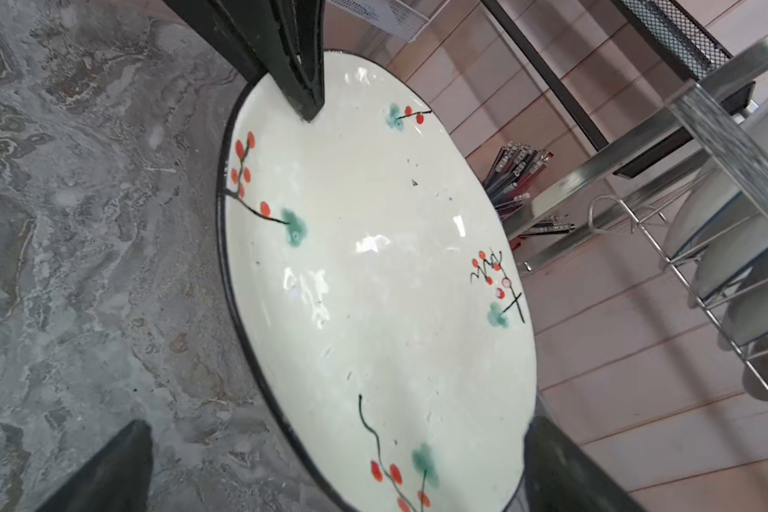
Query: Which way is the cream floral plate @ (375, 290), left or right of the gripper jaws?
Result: right
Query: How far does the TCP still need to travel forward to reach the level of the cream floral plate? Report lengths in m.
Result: 0.082
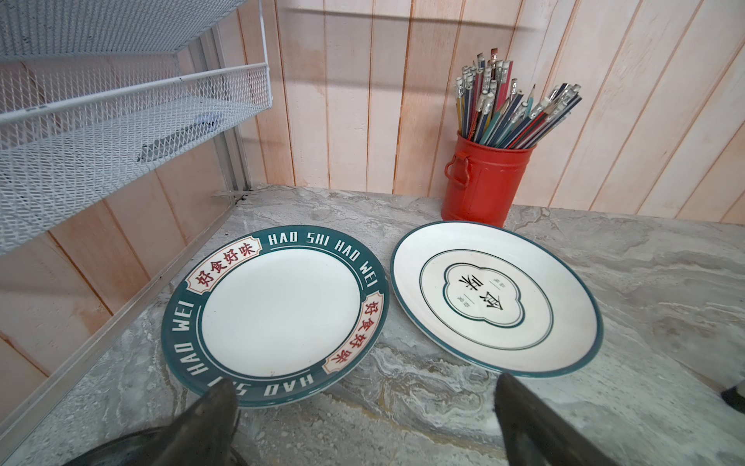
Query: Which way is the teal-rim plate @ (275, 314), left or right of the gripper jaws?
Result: left
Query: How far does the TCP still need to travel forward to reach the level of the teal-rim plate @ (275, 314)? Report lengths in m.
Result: 0.140
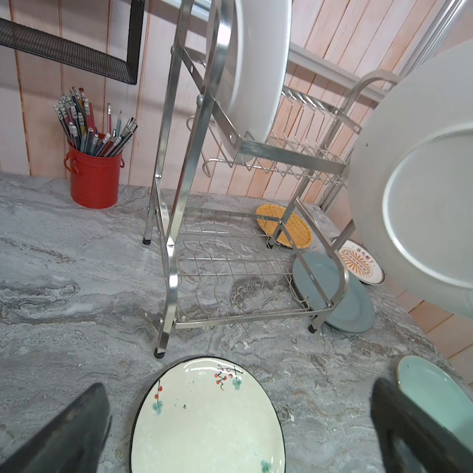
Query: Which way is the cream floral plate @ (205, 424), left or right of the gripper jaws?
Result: left
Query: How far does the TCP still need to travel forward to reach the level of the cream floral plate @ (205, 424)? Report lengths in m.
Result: 0.155
